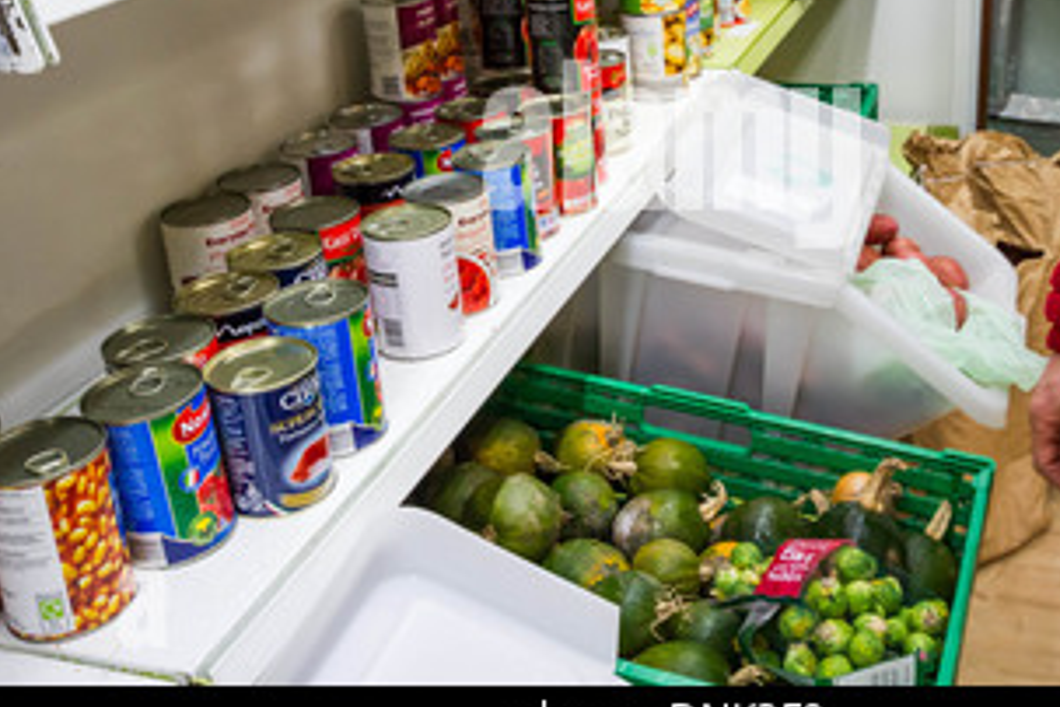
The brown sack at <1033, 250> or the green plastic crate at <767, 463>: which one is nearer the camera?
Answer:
The green plastic crate
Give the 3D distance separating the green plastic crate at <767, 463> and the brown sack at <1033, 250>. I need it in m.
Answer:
0.82 m
